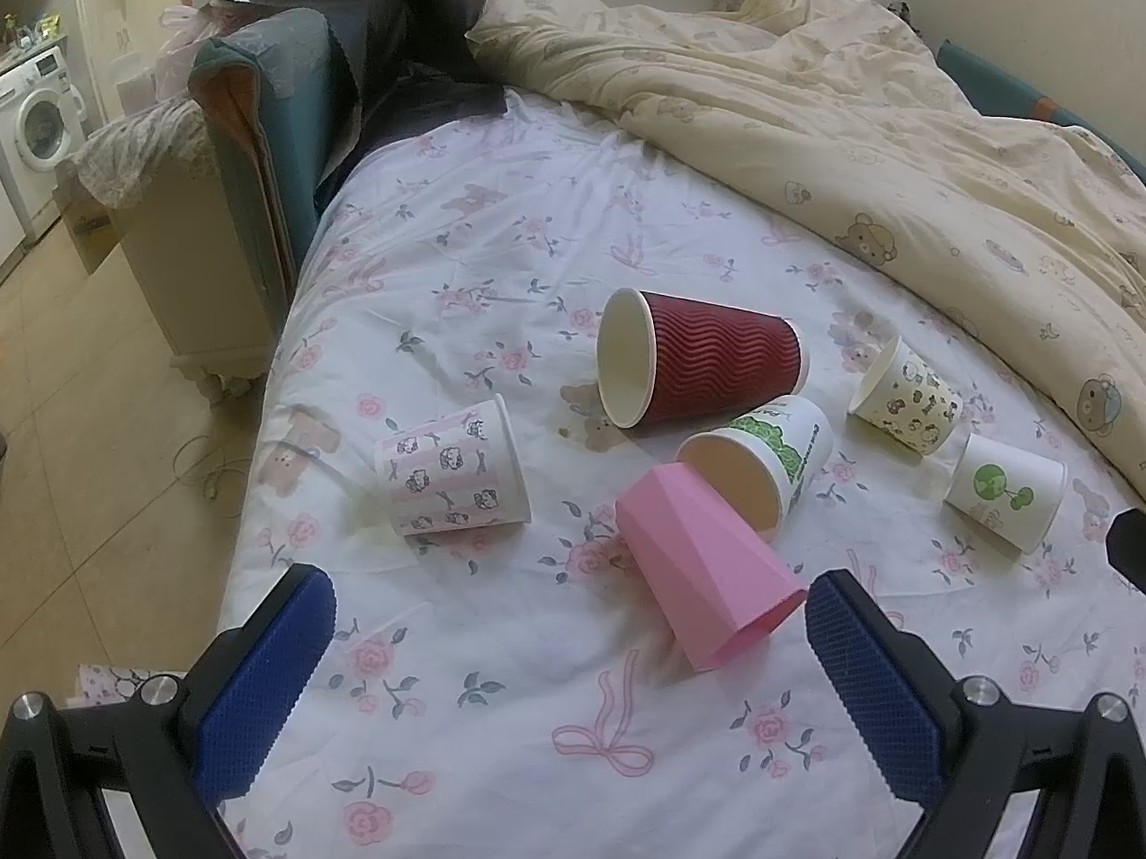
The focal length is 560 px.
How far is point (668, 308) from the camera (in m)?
0.320
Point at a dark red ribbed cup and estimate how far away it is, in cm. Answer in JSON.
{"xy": [667, 357], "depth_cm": 30.8}
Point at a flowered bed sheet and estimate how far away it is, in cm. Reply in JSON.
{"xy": [503, 763], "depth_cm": 21.3}
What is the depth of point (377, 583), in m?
0.266
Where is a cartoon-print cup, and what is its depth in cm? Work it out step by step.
Pixel: (453, 470)
Edge pixels: (385, 490), (517, 456)
Size in pixels = sqrt((517 - 385)**2 + (490 - 456)**2) = 136 px
Actual size ~ 6.8 cm
Depth = focal length * actual size / size in pixels = 560 * 6.8 / 136 = 28.0 cm
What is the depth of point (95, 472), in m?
0.828
